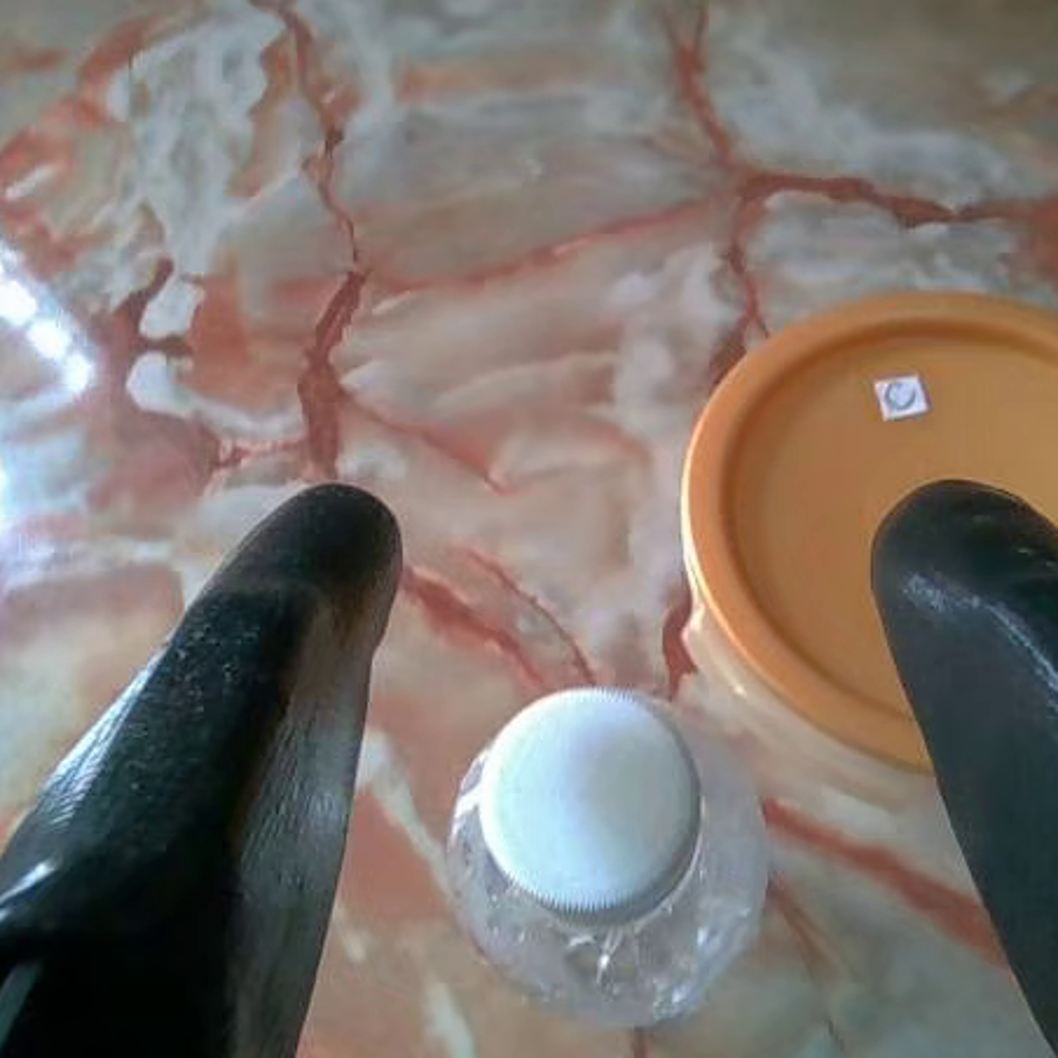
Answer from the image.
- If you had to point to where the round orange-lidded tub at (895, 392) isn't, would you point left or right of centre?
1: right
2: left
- 2
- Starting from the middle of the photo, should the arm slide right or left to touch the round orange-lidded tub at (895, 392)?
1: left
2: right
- 2
